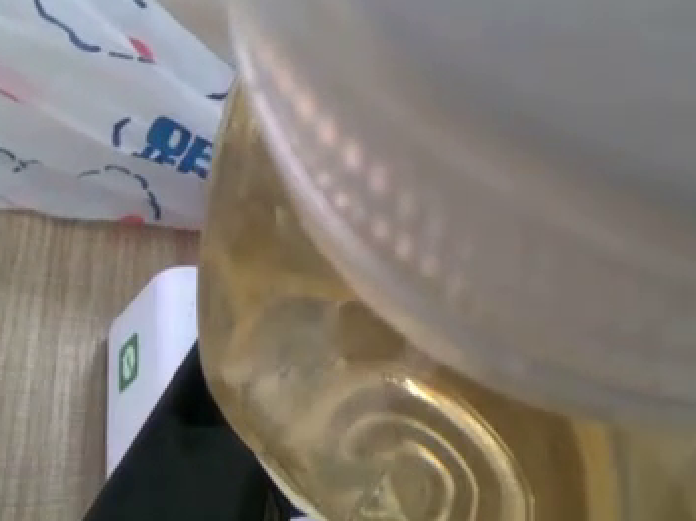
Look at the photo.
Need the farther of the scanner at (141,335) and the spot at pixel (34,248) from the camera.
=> The spot at pixel (34,248)
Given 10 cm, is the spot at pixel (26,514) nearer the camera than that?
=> No
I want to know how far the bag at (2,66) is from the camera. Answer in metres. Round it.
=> 0.22 m
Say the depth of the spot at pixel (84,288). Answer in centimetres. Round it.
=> 27 cm
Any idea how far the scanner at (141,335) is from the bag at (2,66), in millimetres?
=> 98 mm
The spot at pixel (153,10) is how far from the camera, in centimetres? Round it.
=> 24 cm
